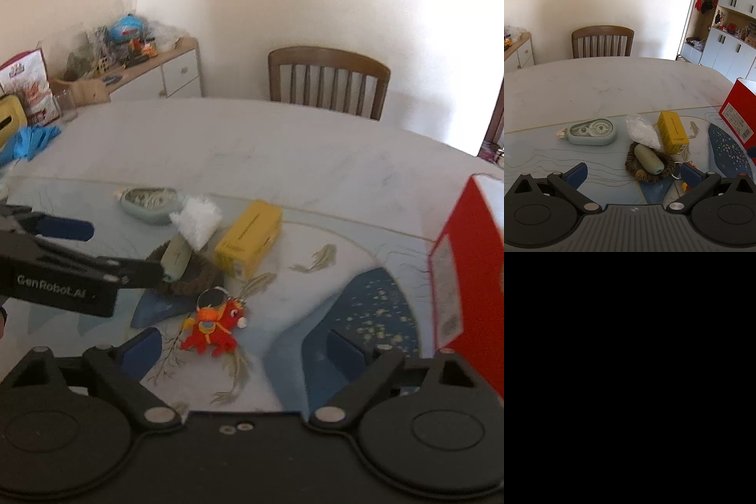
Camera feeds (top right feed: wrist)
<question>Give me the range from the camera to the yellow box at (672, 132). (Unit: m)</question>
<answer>The camera sees the yellow box at (672, 132) at a depth of 0.218 m.</answer>
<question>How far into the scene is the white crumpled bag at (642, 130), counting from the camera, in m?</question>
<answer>The z-distance from the camera to the white crumpled bag at (642, 130) is 0.216 m.</answer>
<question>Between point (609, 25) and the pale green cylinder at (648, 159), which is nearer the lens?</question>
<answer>Of the two, the pale green cylinder at (648, 159) and point (609, 25), the one nearest the camera is the pale green cylinder at (648, 159).</answer>
